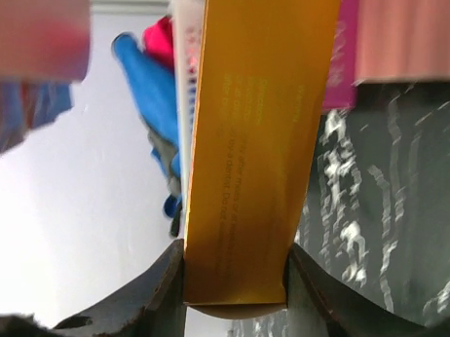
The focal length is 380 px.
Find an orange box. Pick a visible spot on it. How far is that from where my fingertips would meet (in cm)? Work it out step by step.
Where the fingertips would meet: pixel (238, 246), depth ~ 14.9 cm
Orange box: pixel (271, 8), depth ~ 9.9 cm
Forward = object depth - fingertip depth = 9.9 - 14.9 = -5.0 cm
Right of the fingertips ~ 0.9 cm
Down from the fingertips ~ -6.8 cm
Straight-line distance = sqrt(forward**2 + right**2 + down**2) = sqrt((-5.0)**2 + 0.9**2 + (-6.8)**2) = 8.5 cm
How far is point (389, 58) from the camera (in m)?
0.161
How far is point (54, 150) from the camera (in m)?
0.759
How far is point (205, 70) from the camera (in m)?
0.103
